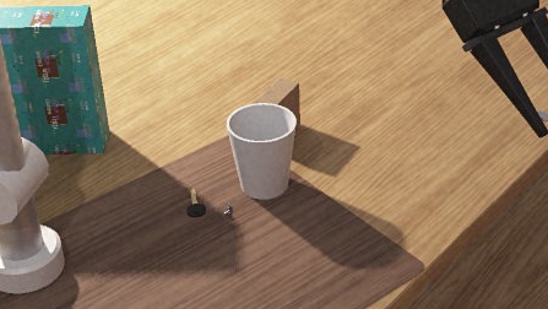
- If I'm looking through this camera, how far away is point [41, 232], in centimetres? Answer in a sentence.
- Seen from the camera, point [41, 232] lies at a depth of 115 centimetres.
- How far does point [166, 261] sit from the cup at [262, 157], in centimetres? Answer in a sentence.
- The distance from the cup at [262, 157] to point [166, 261] is 16 centimetres.
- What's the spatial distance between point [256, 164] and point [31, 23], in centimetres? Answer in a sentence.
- From point [256, 164] to point [31, 23] it is 31 centimetres.
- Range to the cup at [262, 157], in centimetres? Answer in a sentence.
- The cup at [262, 157] is at a depth of 122 centimetres.
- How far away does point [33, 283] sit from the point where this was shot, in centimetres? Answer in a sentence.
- The distance between the lens and point [33, 283] is 114 centimetres.
